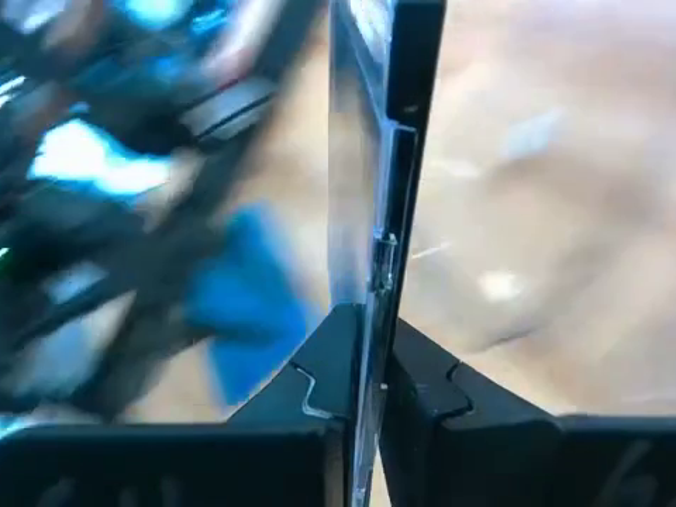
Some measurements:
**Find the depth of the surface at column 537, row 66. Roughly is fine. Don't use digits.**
thirty-three centimetres

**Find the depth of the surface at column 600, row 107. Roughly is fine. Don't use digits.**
thirty centimetres

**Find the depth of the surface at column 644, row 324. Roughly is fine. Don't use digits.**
twenty-six centimetres

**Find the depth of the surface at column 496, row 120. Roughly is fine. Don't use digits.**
thirty-four centimetres

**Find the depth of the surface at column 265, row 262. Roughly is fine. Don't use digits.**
forty-six centimetres

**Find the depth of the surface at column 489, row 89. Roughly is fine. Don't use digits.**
thirty-five centimetres

